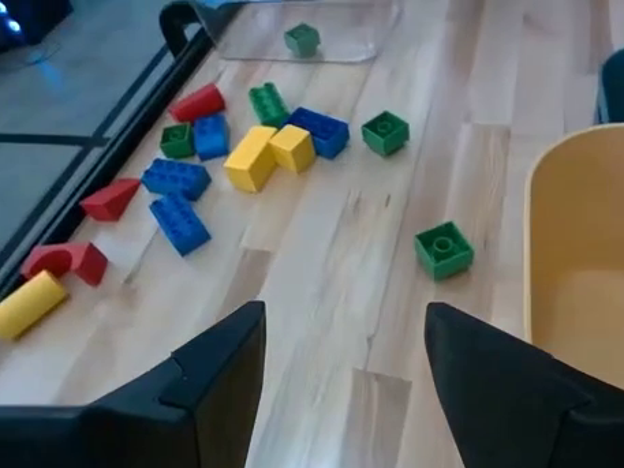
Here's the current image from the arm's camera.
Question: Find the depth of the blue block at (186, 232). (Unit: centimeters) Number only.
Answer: 38.7

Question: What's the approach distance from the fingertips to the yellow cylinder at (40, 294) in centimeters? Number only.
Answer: 24.3

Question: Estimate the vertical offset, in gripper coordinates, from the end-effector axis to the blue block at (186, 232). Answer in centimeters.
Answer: 6.3 down

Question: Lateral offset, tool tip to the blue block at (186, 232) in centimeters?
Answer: 11.7 to the left

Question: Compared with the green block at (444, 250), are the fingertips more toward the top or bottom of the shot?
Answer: bottom

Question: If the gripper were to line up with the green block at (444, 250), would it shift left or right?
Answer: right

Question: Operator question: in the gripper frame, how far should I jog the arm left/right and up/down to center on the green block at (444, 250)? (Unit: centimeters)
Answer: 9.1 to the right, 5.8 down

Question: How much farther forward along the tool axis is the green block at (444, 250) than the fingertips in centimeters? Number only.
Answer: 21.3

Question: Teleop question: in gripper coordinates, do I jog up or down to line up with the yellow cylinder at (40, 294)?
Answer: down

